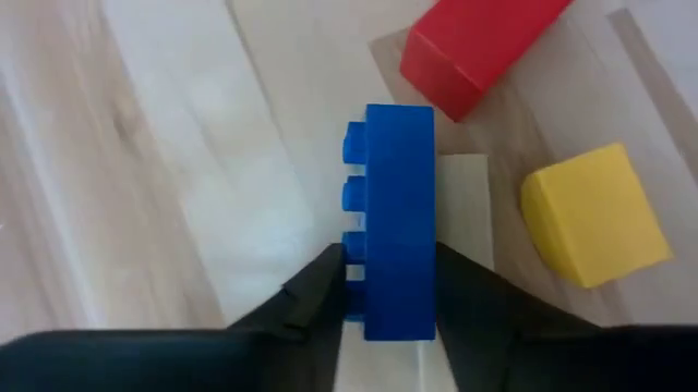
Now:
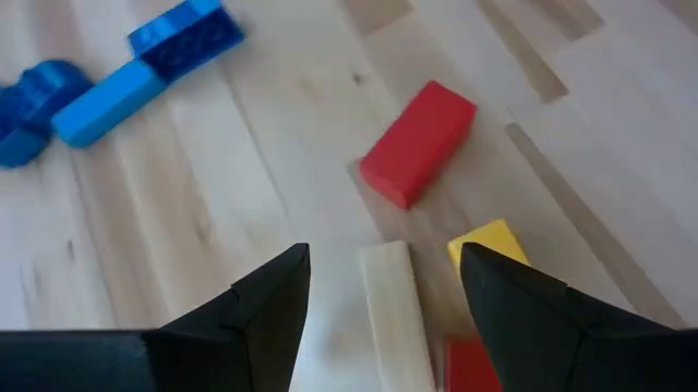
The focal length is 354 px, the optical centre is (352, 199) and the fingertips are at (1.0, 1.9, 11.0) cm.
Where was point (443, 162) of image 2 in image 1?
[524, 51]
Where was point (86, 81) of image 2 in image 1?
out of view
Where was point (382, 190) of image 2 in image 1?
[425, 84]
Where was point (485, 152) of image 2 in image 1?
[577, 45]
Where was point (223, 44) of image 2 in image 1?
out of view
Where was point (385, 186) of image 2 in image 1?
[441, 77]
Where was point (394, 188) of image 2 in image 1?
[463, 81]
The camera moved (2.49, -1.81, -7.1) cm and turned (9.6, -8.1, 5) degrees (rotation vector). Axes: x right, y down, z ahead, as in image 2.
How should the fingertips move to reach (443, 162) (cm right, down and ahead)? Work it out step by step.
In image 1: (524, 51)
Lens distortion: small
Without the rotation = (524, 51) rotated by (-9.6, 8.1, -5) degrees = (566, 92)
Disparity in x = 566 - 443 = 123 px
Pixels from centre = 566 - 352 = 214 px
Depth = (focal length * move right - pixels from centre * move ahead) / disparity = (354 * 2.49 - 214 * (-7.1)) / 123 = (881.46 - (-1519.4)) / 123 = 2400.86 / 123 = 19.5 cm
Right of the camera = (x - centre x) * depth / focal length = (443 - 352) * 19.5 / 354 = 5.0 cm
Down from the camera = (y - centre y) * depth / focal length = (162 - 199) * 19.5 / 354 = -2.0 cm
From the fingertips = (right, down, depth) - fingertips = (5.0, -2.0, 19.5) - (1.0, 1.9, 11.0) = (4.0, -3.9, 8.5) cm
Between the fingers? no
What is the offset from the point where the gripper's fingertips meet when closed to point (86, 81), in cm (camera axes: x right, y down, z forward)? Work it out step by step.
In image 1: out of view, so can't triangulate
Depth by eye ≈ 25.3 cm
Right of the camera ≈ -19.2 cm
Down from the camera ≈ -8.6 cm
From the fingertips = (right, down, depth) - fingertips = (-19.2, -8.6, 25.3) - (1.0, 1.9, 11.0) = (-20.2, -10.5, 14.3) cm
Between the fingers? no
